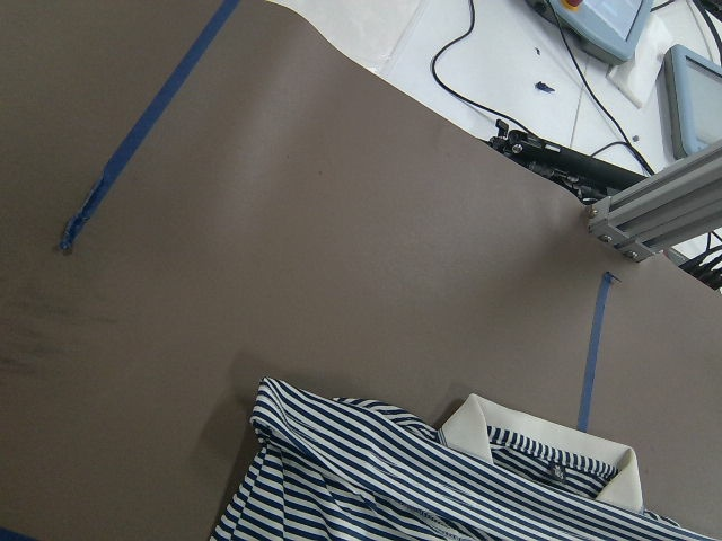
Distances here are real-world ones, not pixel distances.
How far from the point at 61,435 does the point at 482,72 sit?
60.3 cm

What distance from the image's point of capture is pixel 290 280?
1.194 ft

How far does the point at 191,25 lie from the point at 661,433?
1.683 feet

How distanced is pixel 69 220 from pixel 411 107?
0.928 ft

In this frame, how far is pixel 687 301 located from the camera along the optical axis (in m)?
0.522

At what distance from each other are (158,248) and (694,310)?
0.501 meters

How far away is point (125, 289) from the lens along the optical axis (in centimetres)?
32.0

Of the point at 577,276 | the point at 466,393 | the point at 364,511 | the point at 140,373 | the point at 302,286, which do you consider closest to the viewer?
the point at 140,373

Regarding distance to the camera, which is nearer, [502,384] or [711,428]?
[502,384]

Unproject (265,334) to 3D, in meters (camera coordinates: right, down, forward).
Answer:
(-0.063, 0.040, 0.346)

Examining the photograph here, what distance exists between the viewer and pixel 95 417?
293 mm

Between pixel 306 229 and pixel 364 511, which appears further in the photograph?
pixel 306 229

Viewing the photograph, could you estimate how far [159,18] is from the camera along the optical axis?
15.18 inches

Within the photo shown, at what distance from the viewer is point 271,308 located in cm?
35.3

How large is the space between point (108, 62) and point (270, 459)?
28.7 centimetres

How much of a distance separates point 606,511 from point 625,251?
23.5cm

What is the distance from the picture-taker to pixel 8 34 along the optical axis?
13.33 inches

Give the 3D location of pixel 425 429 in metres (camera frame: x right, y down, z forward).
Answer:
(0.045, 0.110, 0.368)

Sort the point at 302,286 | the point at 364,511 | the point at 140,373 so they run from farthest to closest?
the point at 302,286, the point at 364,511, the point at 140,373

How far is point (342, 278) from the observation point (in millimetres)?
380

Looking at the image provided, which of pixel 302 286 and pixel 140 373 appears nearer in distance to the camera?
pixel 140 373

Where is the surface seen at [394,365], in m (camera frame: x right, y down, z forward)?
(0.023, 0.066, 0.376)

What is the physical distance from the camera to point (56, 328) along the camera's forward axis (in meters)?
0.299
